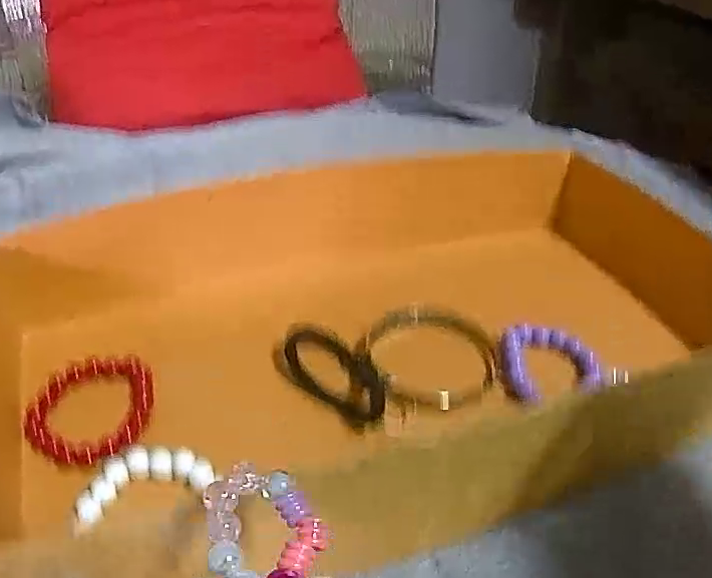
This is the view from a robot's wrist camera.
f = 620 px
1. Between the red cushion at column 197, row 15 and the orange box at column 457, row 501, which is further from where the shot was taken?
the red cushion
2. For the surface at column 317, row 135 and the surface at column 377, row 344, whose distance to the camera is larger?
the surface at column 317, row 135
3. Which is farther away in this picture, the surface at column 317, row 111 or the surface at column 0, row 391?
the surface at column 317, row 111
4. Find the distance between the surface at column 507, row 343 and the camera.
approx. 287 millimetres
